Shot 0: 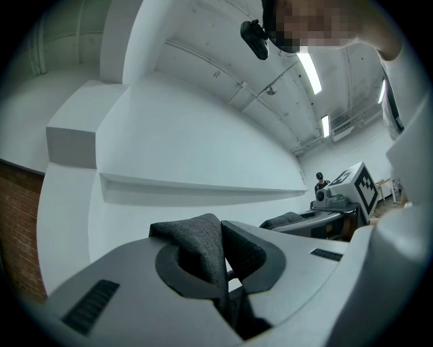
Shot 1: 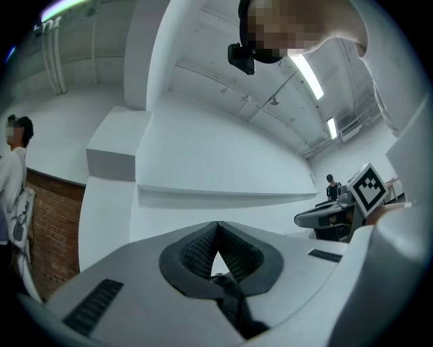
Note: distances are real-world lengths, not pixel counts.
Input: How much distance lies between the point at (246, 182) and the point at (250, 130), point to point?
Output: 1.38 metres.
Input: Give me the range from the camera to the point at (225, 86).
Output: 1.53 metres.
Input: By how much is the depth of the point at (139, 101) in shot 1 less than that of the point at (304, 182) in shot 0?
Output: 2.61 metres.
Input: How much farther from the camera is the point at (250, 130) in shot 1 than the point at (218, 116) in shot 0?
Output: 0.69 metres.
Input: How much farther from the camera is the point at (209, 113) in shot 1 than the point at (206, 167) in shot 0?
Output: 0.77 metres.
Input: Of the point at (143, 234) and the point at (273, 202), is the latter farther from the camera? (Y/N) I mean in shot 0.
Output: Y.
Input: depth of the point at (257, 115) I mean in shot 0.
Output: 2.15 metres.
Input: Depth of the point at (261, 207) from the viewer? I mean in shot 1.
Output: 1.40 metres.
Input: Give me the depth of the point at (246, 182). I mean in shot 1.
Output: 1.27 metres.
